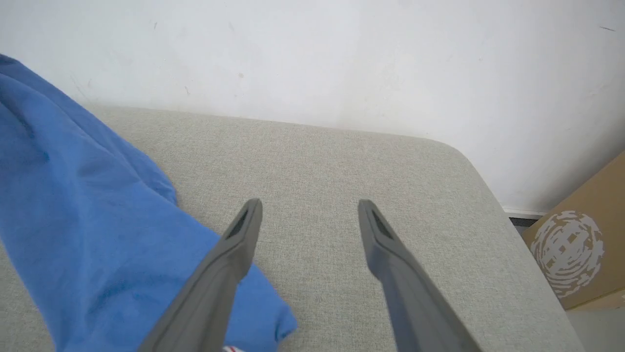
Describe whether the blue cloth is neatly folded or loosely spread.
loosely spread

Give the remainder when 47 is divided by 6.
5

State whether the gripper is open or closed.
The gripper is open.

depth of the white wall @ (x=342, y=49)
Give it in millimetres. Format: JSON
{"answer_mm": 446}

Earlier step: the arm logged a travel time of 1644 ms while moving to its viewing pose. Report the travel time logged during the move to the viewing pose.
1644 ms

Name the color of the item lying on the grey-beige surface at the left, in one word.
Blue

